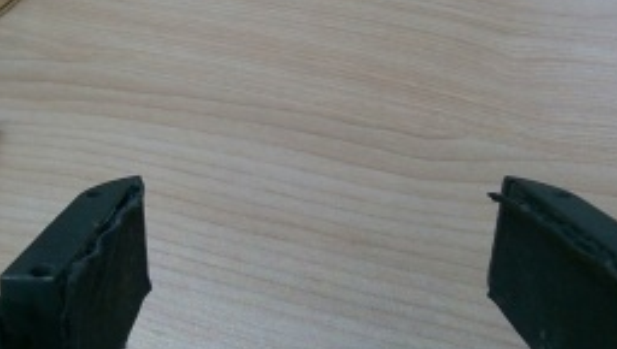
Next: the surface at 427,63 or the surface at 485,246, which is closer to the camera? the surface at 485,246
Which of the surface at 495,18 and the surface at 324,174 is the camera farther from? the surface at 495,18
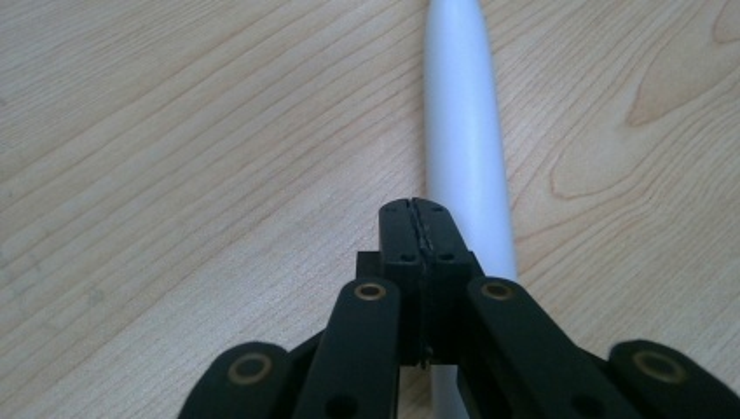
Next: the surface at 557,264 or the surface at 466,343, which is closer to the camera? the surface at 466,343
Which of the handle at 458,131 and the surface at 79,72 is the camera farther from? the surface at 79,72
